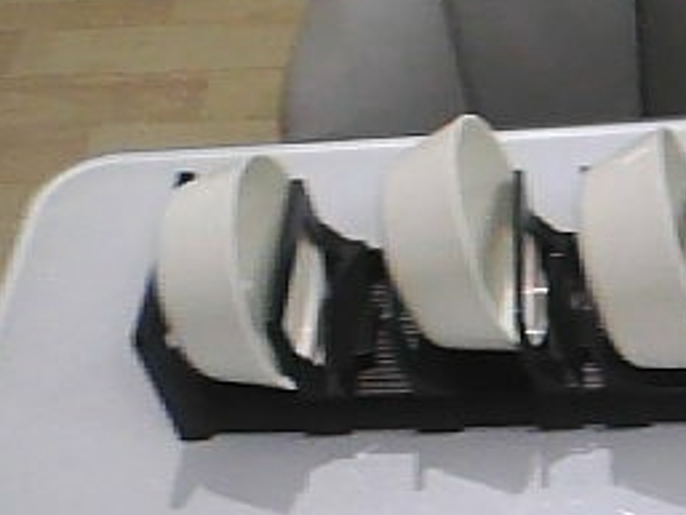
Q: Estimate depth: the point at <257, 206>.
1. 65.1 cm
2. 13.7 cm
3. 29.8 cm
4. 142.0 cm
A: 1.
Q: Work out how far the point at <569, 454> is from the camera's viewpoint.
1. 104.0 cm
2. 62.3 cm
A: 2.
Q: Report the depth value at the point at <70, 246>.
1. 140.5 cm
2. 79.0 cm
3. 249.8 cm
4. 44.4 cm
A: 2.
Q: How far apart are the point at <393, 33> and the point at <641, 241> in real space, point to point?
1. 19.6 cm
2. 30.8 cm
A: 2.
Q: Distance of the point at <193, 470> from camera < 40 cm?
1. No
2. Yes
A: 1.
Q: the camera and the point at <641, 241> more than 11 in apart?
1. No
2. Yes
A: 2.
